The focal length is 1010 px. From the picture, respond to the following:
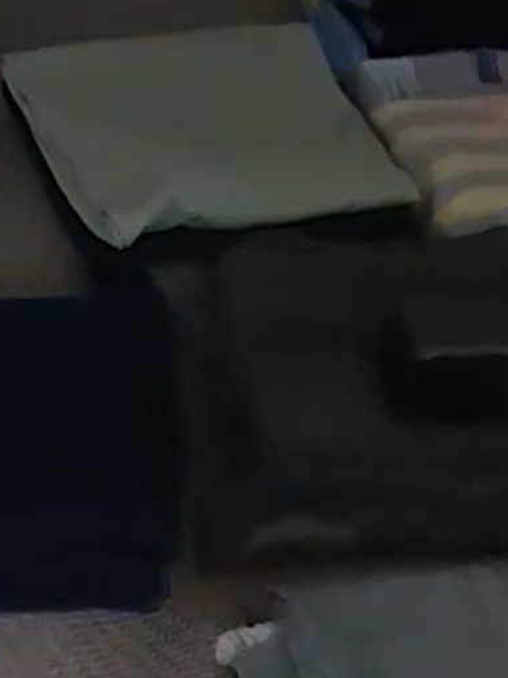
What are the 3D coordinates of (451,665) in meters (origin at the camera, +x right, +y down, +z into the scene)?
(0.093, 0.152, 0.456)

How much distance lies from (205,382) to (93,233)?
6.85 inches

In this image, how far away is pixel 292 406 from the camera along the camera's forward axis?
587 millimetres

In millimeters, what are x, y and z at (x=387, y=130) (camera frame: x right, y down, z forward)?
(116, -177, 929)

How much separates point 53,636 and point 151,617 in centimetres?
5.1

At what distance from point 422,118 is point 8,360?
17.50 inches

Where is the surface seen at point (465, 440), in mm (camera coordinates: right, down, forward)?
(119, 57, 566)

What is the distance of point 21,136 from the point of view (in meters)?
0.777

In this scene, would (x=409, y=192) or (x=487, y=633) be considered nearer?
(x=487, y=633)

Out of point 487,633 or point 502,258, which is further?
point 502,258

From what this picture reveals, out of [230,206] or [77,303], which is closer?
[77,303]

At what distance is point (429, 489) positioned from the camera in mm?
565

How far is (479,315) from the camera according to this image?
67.0cm

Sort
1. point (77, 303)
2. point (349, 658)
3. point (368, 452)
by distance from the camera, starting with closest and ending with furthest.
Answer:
point (349, 658) → point (368, 452) → point (77, 303)

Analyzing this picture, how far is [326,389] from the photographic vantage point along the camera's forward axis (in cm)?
58.0

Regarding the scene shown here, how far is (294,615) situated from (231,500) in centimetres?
10.9

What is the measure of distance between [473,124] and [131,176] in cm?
28.7

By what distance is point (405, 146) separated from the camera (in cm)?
88.0

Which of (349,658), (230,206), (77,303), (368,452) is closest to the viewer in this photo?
(349,658)

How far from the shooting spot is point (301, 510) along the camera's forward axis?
55.4 cm

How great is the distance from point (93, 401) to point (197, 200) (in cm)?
18.4

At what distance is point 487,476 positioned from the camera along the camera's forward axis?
0.571m

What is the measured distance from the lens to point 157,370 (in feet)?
2.043
